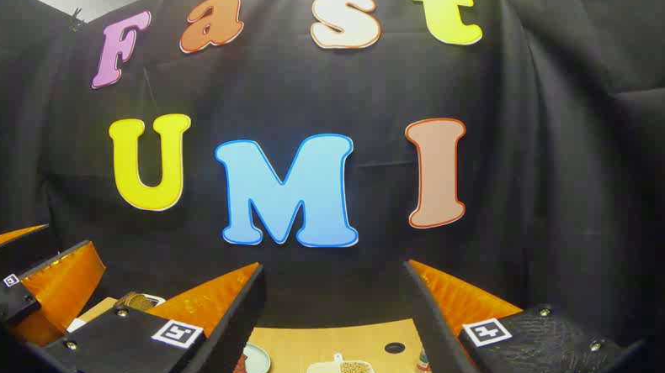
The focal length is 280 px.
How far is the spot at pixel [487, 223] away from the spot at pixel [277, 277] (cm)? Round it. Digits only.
56

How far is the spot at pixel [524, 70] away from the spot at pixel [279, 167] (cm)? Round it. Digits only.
73

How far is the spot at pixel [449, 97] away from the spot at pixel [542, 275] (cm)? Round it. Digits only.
59

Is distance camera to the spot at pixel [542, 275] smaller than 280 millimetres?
No.

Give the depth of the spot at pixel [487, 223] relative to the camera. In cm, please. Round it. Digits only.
62

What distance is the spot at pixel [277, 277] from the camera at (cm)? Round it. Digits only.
65

